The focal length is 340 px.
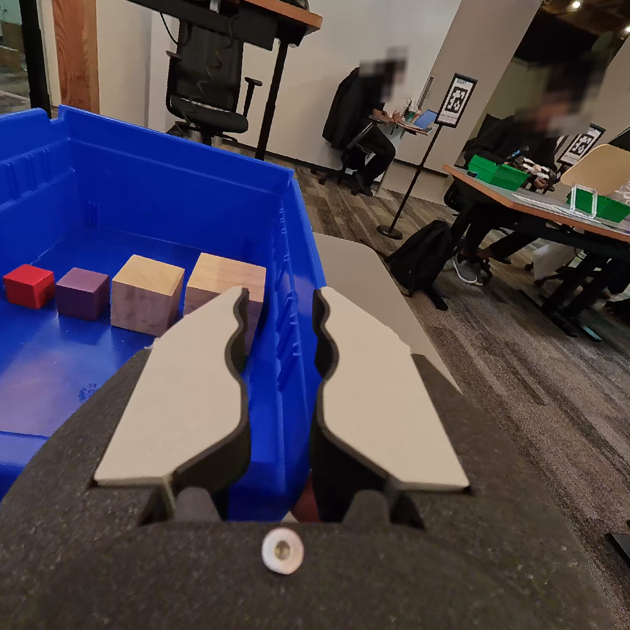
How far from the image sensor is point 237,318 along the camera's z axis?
4.06 inches

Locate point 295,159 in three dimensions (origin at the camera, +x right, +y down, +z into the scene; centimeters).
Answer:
(-29.3, -199.9, 434.6)

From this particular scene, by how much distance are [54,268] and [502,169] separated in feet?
7.564

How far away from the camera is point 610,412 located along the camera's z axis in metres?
1.856

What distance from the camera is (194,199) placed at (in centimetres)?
32.7

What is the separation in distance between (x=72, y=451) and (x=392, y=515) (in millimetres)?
64

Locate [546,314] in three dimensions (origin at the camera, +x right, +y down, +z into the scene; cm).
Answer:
(167.8, -0.7, 269.3)

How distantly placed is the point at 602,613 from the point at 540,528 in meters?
0.011

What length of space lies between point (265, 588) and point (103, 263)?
1.019ft

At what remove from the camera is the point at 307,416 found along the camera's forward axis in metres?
0.123

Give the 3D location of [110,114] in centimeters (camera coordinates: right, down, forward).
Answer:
(-207.6, -201.4, 319.6)

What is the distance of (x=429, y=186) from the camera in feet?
16.649

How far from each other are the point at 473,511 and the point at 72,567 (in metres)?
0.063

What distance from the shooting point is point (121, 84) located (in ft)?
10.077

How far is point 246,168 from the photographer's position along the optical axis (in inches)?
12.63

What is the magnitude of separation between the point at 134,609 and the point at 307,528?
0.025m

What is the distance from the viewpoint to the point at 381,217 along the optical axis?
3548 millimetres

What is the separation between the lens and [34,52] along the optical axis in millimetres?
1329
